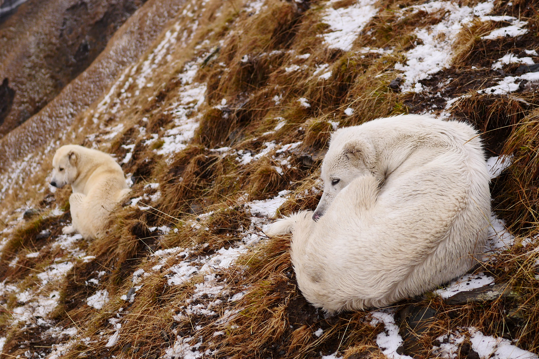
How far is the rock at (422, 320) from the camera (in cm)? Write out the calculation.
Opposite edges: (428, 306), (414, 334)
True span ≈ 23.0 cm
Span in pixels = √((428 - 414)² + (334 - 306)²) = 31 px
Focal length ≈ 380 px
Distance = focal length · true span / span in pixels = 380 · 23.0 / 31 = 281.9 cm
